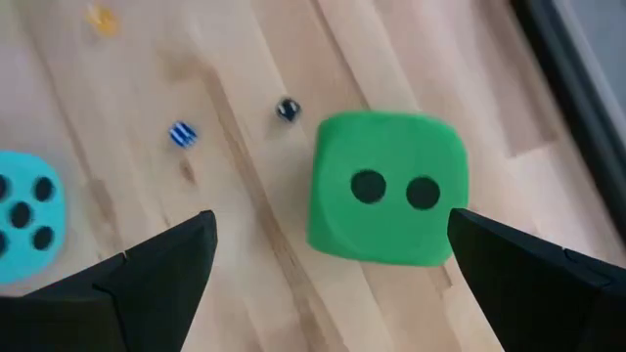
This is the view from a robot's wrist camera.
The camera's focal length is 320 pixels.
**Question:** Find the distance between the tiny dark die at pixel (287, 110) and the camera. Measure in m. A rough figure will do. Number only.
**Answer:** 0.23

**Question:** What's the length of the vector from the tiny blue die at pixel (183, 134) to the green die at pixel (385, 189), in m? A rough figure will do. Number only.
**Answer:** 0.15

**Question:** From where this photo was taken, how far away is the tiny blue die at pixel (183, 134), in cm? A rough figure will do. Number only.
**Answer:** 23

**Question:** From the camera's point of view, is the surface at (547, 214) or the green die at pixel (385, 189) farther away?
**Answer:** surface at (547, 214)

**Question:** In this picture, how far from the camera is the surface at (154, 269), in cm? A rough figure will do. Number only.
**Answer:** 7

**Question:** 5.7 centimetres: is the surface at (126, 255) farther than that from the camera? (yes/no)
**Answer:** Yes

